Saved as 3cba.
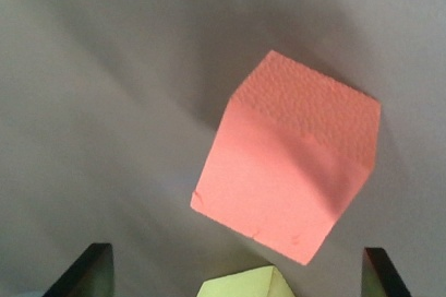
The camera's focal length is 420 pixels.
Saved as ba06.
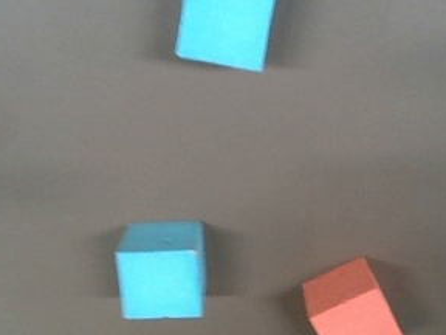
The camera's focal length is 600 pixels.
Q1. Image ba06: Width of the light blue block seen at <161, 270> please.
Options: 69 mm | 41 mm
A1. 69 mm

